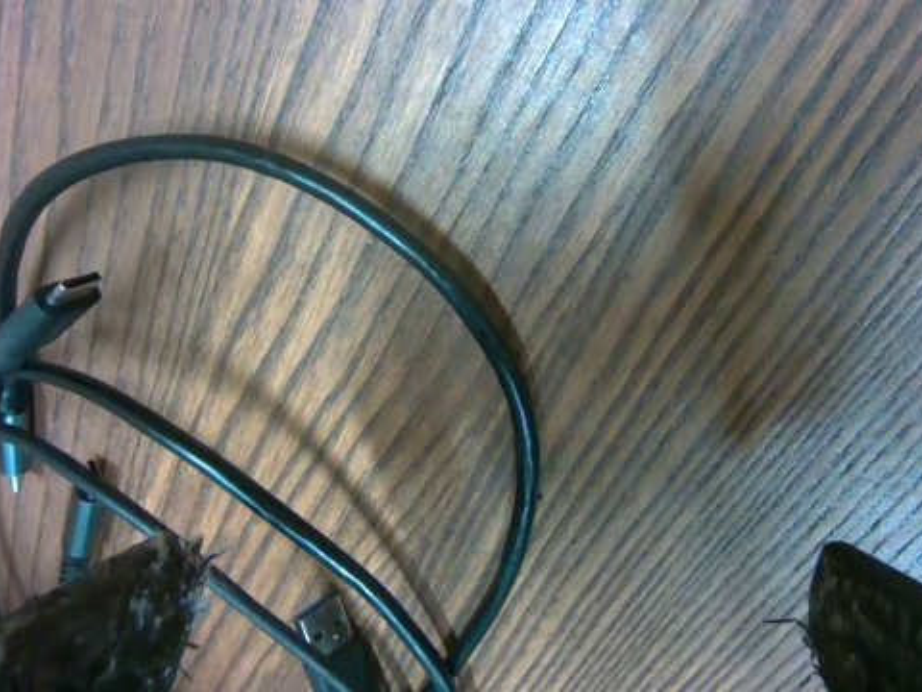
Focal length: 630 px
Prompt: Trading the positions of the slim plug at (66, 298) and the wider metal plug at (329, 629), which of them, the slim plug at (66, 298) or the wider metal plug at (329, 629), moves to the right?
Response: the slim plug

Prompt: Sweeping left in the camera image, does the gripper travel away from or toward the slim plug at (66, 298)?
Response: toward

